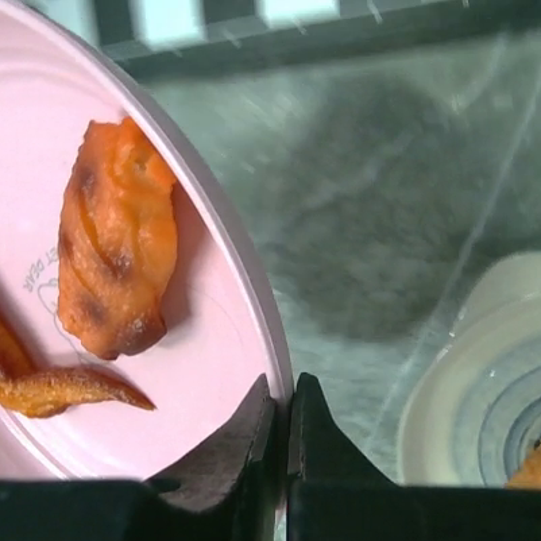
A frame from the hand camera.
Need to know how long the food @ (x=118, y=227) is before moving on.
Options: 3.6 cm | 6.7 cm
Answer:
6.7 cm
